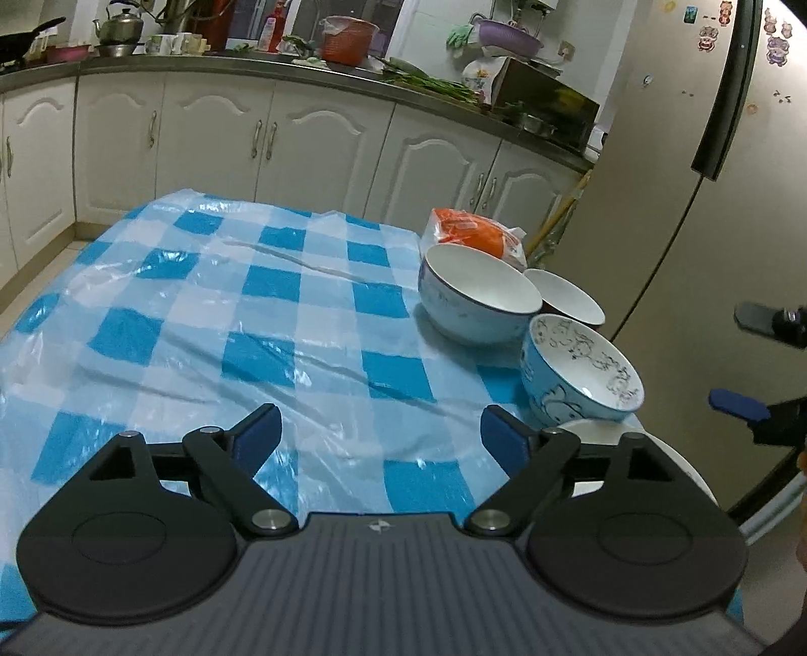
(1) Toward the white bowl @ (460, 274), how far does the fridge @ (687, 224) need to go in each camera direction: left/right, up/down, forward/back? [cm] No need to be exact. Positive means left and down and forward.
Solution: [53, 15, -19]
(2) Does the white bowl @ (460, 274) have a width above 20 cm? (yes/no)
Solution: No.
